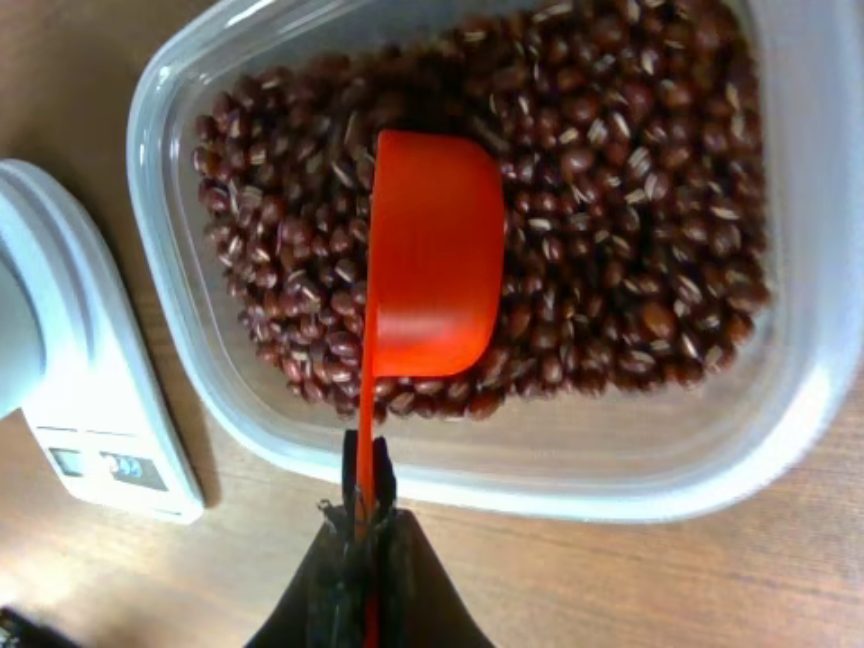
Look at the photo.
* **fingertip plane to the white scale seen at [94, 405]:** 21 centimeters
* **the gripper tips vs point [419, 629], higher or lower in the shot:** Higher
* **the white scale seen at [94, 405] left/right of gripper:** Left
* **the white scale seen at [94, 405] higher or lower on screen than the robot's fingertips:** Higher
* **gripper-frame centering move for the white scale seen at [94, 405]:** 17 centimeters to the left and 11 centimeters down
